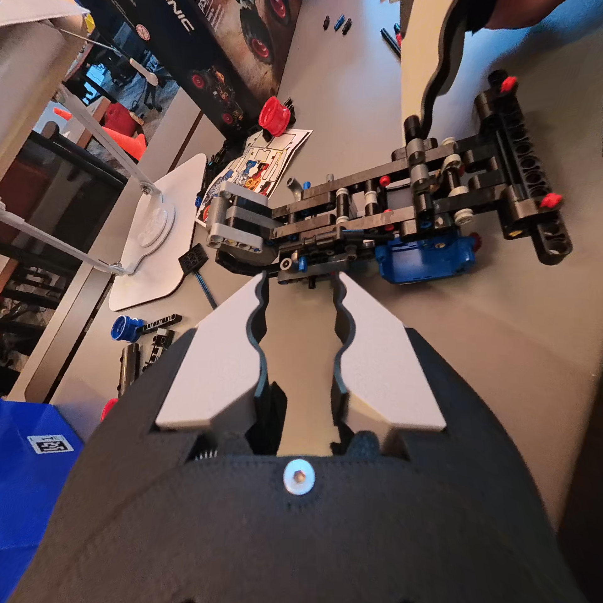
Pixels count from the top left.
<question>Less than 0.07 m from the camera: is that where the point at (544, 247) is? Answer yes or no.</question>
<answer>no</answer>
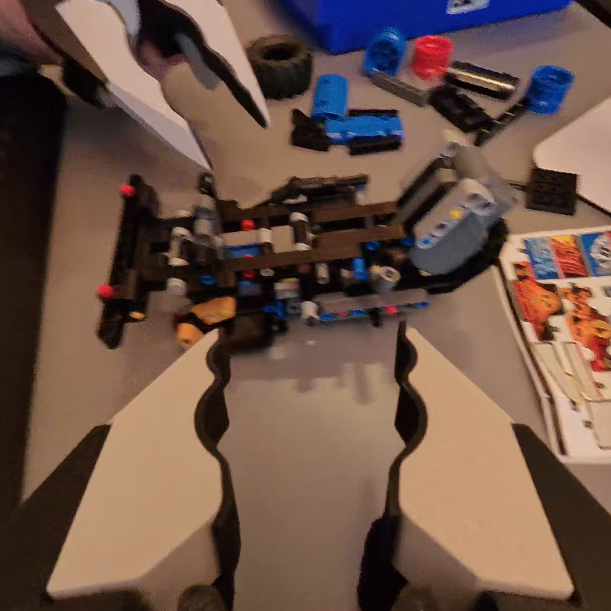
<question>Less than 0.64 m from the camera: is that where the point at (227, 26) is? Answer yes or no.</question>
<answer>yes</answer>
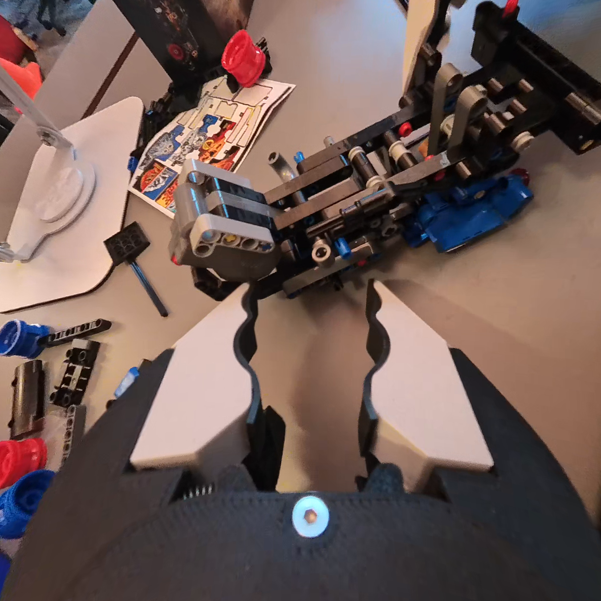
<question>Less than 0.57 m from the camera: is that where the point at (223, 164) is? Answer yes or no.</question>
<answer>yes</answer>
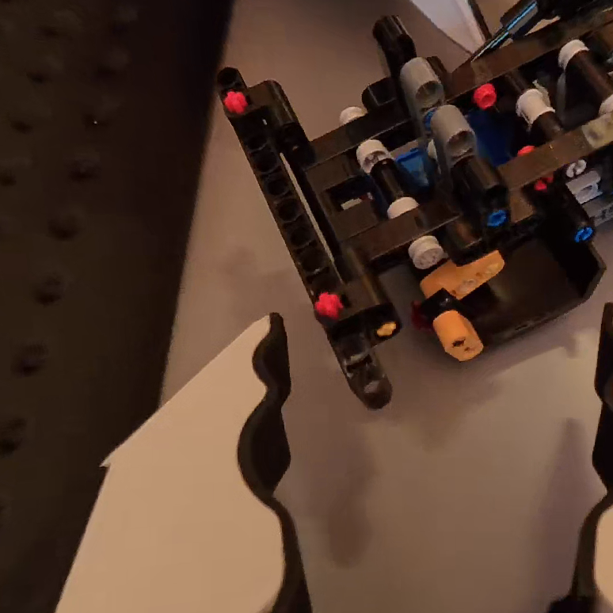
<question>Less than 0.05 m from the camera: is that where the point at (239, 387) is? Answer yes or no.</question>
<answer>no</answer>
